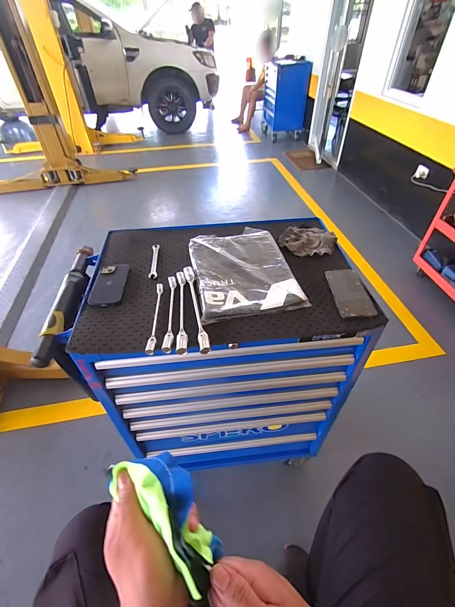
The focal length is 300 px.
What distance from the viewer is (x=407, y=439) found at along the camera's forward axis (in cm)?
163.0

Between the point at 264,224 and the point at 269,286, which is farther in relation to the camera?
the point at 264,224

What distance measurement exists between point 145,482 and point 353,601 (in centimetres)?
39.8

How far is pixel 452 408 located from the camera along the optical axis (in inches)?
59.99

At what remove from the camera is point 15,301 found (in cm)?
212.9

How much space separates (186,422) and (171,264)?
19.83 inches

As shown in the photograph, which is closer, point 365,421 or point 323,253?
point 323,253

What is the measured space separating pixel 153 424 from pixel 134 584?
0.678 metres

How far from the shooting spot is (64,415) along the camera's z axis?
4.746ft

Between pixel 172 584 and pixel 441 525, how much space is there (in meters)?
0.450

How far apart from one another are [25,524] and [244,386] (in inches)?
44.10

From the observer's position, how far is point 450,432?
1.525 metres

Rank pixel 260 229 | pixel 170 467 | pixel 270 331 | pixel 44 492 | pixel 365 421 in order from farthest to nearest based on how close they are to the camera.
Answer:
1. pixel 365 421
2. pixel 44 492
3. pixel 260 229
4. pixel 270 331
5. pixel 170 467

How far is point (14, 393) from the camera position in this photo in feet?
5.196

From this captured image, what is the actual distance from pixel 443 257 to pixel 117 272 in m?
2.202

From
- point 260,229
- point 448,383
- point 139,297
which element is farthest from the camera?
point 448,383

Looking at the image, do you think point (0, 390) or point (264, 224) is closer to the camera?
point (264, 224)

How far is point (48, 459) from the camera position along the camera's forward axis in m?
1.343

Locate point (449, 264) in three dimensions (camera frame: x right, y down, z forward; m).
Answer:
(1.505, -0.261, 2.001)

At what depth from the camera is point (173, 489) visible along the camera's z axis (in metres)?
0.284

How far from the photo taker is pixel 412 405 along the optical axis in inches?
64.83

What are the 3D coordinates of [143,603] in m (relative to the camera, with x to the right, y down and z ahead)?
(-0.070, 0.249, 0.246)

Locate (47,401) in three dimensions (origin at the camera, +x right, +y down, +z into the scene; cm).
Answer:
(-95.2, 52.0, 156.3)
